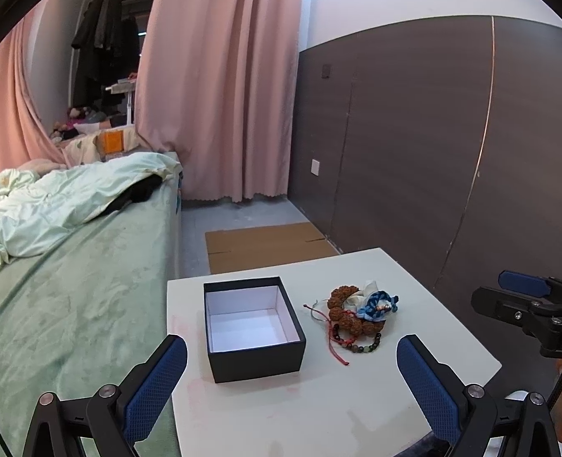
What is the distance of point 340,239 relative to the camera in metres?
1.335

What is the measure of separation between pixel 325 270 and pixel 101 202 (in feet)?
2.172

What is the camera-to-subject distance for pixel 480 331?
21.87 inches

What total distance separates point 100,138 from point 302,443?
5.844 feet

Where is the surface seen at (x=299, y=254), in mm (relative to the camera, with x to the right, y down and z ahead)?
(99, 134, 1314)

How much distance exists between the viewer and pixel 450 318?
0.339m

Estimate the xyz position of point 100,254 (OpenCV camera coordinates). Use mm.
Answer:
(-401, 42, 459)

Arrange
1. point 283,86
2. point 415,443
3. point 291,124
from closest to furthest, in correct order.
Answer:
point 415,443
point 283,86
point 291,124

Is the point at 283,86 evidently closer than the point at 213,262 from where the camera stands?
No

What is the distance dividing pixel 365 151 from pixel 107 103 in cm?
265.9

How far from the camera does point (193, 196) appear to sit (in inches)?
67.82

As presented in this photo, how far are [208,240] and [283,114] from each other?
974 mm

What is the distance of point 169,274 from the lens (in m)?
0.493

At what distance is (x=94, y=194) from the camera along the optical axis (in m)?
0.607

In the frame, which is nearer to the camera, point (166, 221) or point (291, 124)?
point (166, 221)

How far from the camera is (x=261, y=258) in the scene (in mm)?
1270

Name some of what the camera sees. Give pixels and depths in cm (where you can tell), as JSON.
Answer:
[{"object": "white table", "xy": [288, 438], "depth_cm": 18.9}, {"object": "black box", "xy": [253, 329], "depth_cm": 32.4}, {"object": "bracelets", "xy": [354, 320]}]

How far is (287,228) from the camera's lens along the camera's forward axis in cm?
156.8
